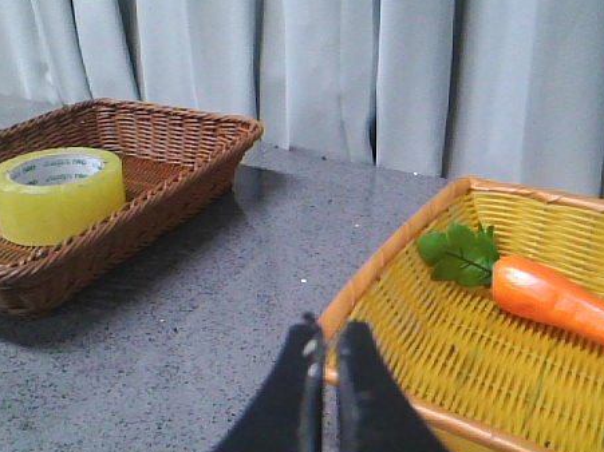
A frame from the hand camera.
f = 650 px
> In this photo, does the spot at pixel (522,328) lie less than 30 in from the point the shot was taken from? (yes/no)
Yes.
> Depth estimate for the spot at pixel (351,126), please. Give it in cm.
Roughly 73.9 cm from the viewpoint.
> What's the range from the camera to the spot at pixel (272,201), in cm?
Roughly 66.7 cm from the viewpoint.
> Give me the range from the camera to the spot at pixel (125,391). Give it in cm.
Close to 42.1 cm.
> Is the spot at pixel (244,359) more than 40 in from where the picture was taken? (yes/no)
No.
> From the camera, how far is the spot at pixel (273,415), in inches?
Approximately 3.3 in.
